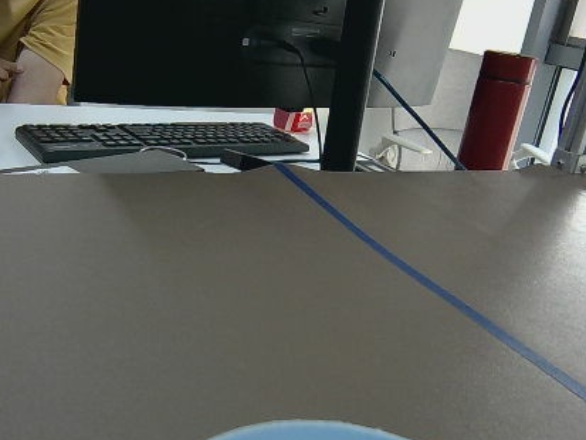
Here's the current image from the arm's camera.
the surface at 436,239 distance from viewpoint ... 528 millimeters
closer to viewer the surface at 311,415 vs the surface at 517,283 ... the surface at 311,415
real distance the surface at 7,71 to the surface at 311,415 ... 1097 millimeters
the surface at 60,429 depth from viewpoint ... 251 millimeters
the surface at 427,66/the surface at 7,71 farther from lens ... the surface at 7,71
